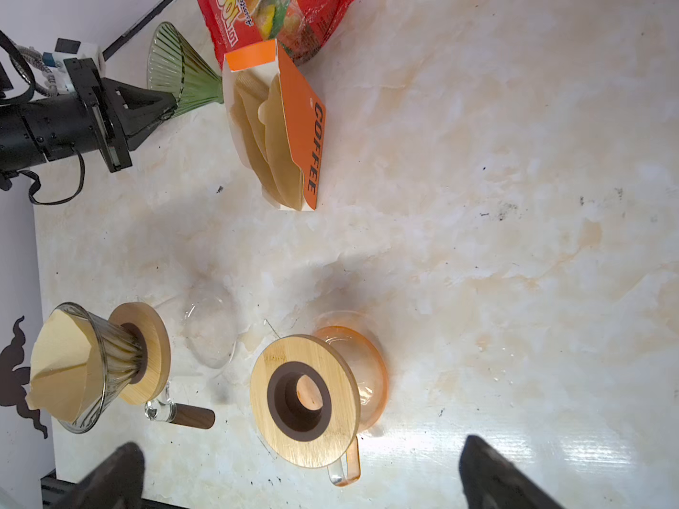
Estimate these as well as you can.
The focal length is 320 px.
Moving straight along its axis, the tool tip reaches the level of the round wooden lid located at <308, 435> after 11 centimeters.
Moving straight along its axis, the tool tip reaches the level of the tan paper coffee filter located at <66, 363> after 19 centimeters.
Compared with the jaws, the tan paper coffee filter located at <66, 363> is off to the left.
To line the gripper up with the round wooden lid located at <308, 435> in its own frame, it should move 1 centimeter right and 14 centimeters down.
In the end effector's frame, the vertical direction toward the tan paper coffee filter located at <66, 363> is down.
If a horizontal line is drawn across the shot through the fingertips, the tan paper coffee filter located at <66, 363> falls above it.
